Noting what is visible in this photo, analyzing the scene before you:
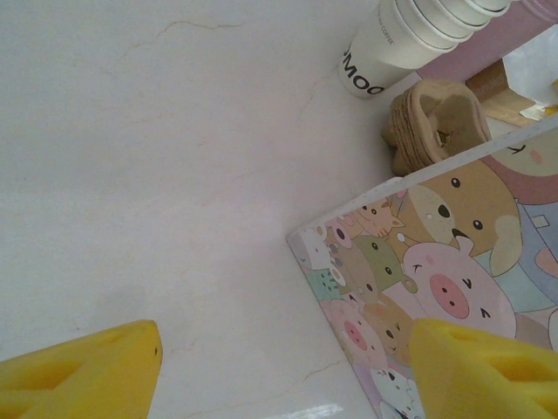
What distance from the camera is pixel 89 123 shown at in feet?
0.92

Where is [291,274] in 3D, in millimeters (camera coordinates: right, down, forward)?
(11, 61, 320)

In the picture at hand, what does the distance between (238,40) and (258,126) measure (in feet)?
0.32

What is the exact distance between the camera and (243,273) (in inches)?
11.88

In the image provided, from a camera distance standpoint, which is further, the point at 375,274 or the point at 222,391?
the point at 222,391

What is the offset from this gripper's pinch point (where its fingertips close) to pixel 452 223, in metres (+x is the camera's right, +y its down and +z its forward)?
(0.082, -0.028, 0.071)

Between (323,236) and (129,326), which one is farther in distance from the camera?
(323,236)

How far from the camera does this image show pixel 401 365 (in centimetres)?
25.4

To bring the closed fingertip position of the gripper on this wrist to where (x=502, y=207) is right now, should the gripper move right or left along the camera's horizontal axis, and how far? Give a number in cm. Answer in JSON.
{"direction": "right", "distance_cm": 9.1}

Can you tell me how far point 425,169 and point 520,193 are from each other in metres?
0.05

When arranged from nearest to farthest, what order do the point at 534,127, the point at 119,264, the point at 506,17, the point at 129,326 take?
the point at 129,326 → the point at 534,127 → the point at 119,264 → the point at 506,17

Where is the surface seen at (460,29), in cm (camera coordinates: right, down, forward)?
(15.6, -15.4, 29.1)

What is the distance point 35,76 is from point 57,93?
0.02 metres

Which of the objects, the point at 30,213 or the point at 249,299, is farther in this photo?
the point at 249,299

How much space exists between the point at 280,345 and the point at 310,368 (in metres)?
0.04

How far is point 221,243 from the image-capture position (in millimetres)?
300

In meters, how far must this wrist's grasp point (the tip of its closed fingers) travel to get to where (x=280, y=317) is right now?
0.22

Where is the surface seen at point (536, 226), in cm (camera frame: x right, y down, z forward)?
(10.1, 0.7, 13.4)

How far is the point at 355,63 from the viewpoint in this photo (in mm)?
374

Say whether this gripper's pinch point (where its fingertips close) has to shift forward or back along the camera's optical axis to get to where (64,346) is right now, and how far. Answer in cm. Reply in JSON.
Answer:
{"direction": "back", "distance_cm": 1.8}

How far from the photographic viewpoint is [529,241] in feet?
0.45

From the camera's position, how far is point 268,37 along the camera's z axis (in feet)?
1.23

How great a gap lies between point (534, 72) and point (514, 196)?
50.4 cm

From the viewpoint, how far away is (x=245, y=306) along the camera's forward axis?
296mm

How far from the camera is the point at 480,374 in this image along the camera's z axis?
6.2cm

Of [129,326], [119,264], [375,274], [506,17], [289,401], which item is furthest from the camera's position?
[506,17]

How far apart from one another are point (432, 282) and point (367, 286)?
2.39 inches
